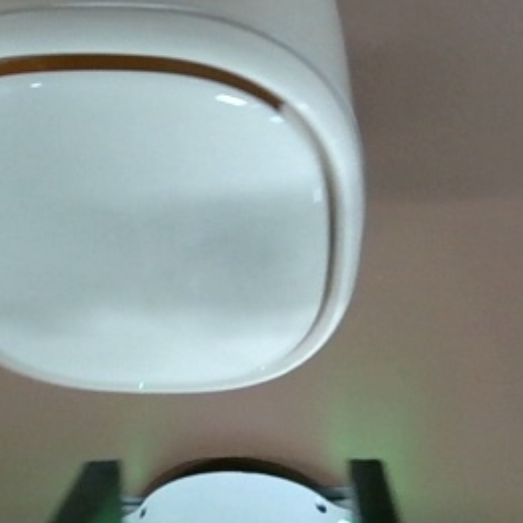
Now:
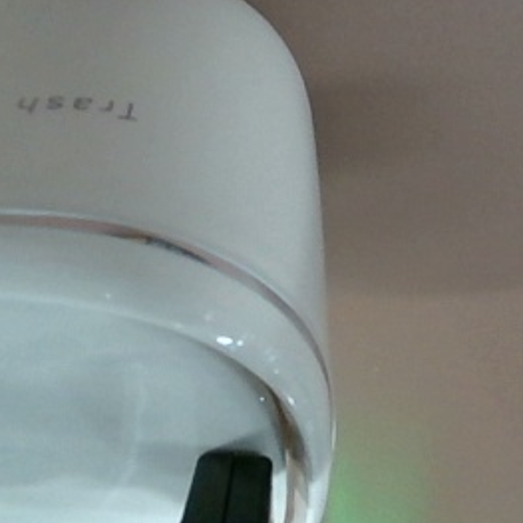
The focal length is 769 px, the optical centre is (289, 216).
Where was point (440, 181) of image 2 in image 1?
[434, 88]
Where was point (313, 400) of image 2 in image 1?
[347, 161]
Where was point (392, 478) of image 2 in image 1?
[388, 385]
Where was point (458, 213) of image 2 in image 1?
[448, 119]
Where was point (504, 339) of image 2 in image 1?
[486, 241]
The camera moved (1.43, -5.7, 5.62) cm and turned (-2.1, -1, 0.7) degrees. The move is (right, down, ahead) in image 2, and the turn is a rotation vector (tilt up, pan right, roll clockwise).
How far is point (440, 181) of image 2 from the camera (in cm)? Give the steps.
Match in image 1: (434, 88)
Lens distortion: small
With the camera's turn undone = (434, 88) rotated by (2.1, 1, -0.7) degrees = (447, 56)
Disparity in y = 56 - 181 = -125 px
Pixels from centre = 56 - 216 = -160 px
Depth = (focal length × move down - pixels from centre × move ahead) / disparity = (769 × (-5.7) - (-160) × 5.62) / (-125) = (-4383.3 - (-899.2)) / (-125) = -3484.1 / (-125) = 27.9 cm
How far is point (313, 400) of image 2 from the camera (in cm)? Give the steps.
Match in image 1: (347, 161)
Lens distortion: small
With the camera's turn undone = (347, 161) rotated by (2.1, 1, -0.7) degrees = (360, 132)
Disparity in y = 132 - 400 = -268 px
Pixels from centre = 132 - 216 = -84 px
Depth = (focal length × move down - pixels from centre × move ahead) / disparity = (769 × (-5.7) - (-84) × 5.62) / (-268) = (-4383.3 - (-472.08)) / (-268) = -3911.22 / (-268) = 14.6 cm
